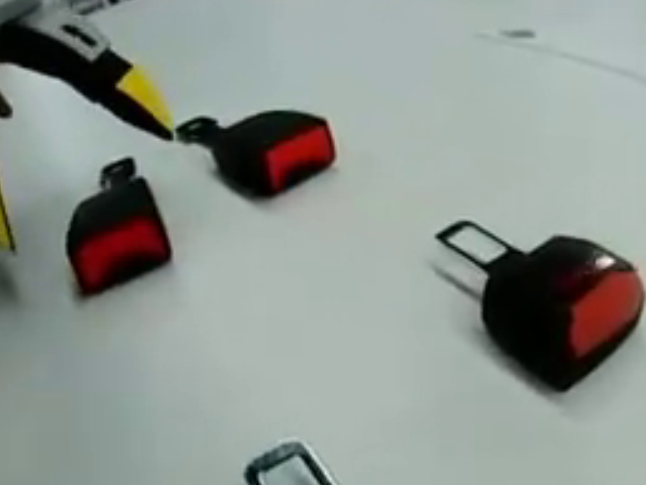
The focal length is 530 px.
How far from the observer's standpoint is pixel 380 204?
28.8cm

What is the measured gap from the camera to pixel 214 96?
498 mm

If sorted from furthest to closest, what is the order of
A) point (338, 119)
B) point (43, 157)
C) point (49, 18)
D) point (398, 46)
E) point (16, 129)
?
point (16, 129)
point (398, 46)
point (43, 157)
point (338, 119)
point (49, 18)

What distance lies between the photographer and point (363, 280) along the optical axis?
239 millimetres

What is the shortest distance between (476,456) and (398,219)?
14.1 centimetres

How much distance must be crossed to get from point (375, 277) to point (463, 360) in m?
0.062

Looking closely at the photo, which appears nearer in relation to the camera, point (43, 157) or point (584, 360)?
point (584, 360)

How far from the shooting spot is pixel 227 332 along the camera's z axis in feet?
0.739

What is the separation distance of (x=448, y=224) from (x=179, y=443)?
16.5cm

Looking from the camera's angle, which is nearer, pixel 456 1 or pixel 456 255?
pixel 456 255

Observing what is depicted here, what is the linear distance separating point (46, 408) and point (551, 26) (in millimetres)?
643

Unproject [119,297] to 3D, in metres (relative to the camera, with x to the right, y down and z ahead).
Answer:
(-0.105, 0.026, 0.262)

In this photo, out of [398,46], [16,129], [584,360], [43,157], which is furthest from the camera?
[16,129]

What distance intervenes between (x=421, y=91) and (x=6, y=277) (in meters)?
0.339

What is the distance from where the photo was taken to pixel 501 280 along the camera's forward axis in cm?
19.0

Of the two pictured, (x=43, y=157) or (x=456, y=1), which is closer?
(x=43, y=157)

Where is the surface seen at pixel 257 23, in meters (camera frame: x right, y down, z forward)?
(-0.099, -0.340, 0.771)

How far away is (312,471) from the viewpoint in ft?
0.519

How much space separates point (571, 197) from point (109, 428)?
255 millimetres

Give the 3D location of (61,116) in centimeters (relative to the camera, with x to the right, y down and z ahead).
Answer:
(-31.8, -16.7, 59.2)

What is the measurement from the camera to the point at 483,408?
172mm

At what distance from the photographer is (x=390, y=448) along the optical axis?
166 mm

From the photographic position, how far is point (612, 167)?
11.46 inches
